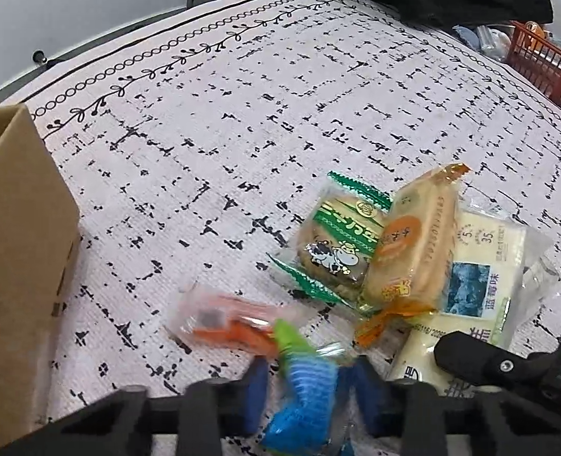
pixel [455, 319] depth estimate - 15.4cm
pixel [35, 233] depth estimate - 14.5cm
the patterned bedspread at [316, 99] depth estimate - 30.2cm
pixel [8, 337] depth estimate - 11.9cm
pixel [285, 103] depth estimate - 29.6cm
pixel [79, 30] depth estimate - 106.3cm
